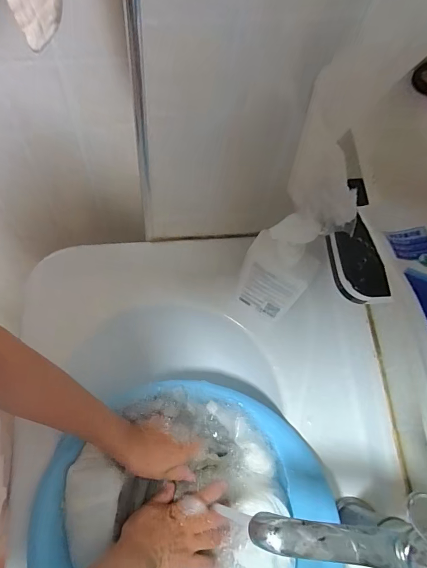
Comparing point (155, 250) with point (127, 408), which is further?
point (155, 250)

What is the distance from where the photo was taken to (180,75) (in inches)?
14.03

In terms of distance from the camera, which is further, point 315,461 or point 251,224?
point 251,224

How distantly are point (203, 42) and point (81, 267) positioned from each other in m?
0.299

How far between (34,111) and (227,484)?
51.7 cm

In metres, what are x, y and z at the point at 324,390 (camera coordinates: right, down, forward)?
(0.148, 0.152, 0.487)

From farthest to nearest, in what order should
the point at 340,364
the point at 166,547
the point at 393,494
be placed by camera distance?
the point at 340,364 > the point at 393,494 > the point at 166,547

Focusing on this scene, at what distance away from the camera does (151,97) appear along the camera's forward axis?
374 millimetres

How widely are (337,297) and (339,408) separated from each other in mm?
147

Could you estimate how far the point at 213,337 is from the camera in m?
0.522

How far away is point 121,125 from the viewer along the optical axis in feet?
1.525

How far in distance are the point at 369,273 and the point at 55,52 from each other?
383 mm

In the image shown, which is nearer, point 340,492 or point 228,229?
point 340,492

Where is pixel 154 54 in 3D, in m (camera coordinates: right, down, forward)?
(-0.054, -0.178, 0.335)

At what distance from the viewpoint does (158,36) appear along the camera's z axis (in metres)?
0.322

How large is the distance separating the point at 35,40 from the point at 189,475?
47.2 centimetres

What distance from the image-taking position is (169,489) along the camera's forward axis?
0.435 meters

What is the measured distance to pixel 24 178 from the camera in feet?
1.663

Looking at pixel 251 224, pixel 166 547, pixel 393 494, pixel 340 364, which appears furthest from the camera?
pixel 251 224

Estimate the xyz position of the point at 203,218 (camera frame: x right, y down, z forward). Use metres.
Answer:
(-0.019, -0.080, 0.525)

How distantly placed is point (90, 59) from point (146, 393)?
0.382 m

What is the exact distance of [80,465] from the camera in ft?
1.273

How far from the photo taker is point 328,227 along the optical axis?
328mm
